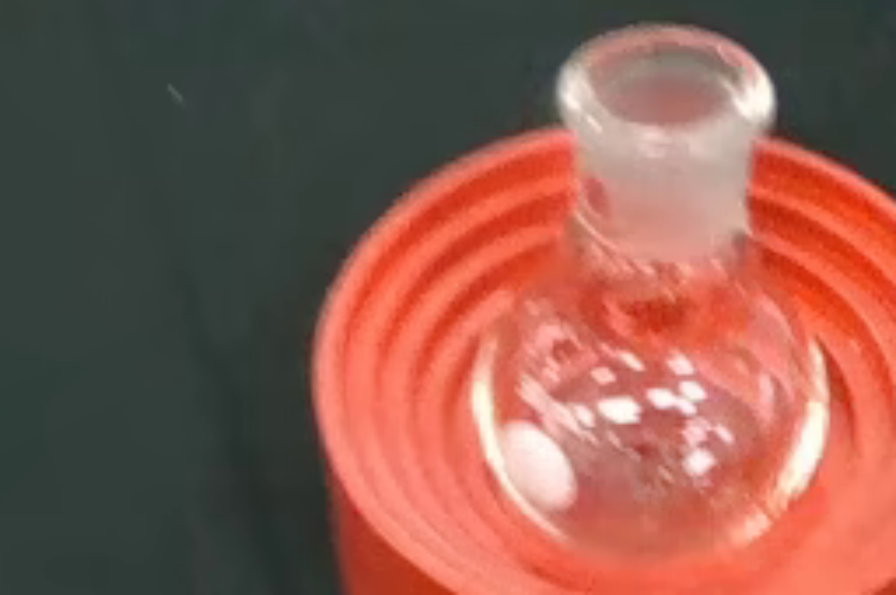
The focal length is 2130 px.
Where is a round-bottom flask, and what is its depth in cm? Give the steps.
Location: (649, 390)
Opposite edges: (585, 47), (678, 553)
Span in pixels = sqrt((678 - 585)**2 + (553 - 47)**2) = 514 px
Physical span ~ 7.3 cm
Distance from the camera = focal length * physical span / span in pixels = 2130 * 7.3 / 514 = 30.3 cm
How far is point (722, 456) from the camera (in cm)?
29.9
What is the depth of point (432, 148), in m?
0.403
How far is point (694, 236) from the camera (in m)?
0.286
